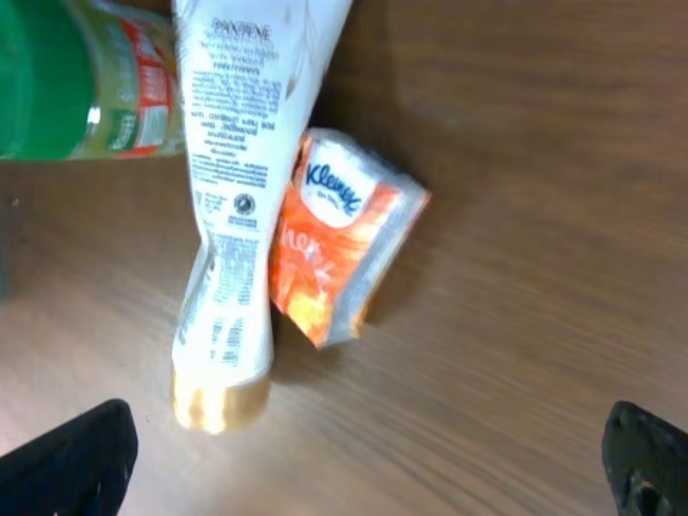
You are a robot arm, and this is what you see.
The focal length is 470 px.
With x increasing to the right across the image, is the x-coordinate of the green-lidded jar greater than that of the packet at (354, 202)?
Answer: no
Should I tell a person facing the camera to turn to their left from the packet at (354, 202) to find the green-lidded jar?
Answer: no
